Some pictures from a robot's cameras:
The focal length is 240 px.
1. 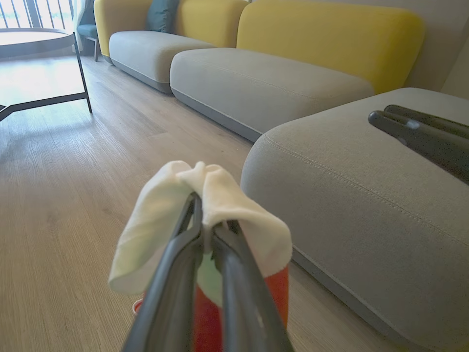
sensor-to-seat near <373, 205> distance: 18.0 in
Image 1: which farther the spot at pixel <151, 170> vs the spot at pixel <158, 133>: the spot at pixel <158, 133>
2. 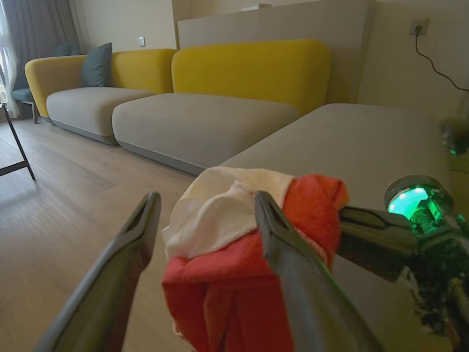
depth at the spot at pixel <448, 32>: 50.2 in
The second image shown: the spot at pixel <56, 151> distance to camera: 66.9 in
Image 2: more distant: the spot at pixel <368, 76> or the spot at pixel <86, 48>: the spot at pixel <86, 48>
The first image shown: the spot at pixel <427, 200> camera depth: 16.5 in
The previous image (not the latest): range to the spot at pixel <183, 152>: 45.2 in
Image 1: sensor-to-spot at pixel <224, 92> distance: 48.7 in
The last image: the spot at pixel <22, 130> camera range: 84.6 in
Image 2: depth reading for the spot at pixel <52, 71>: 83.6 in
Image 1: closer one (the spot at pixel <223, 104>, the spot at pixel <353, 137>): the spot at pixel <353, 137>
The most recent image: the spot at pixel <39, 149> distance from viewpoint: 67.8 in
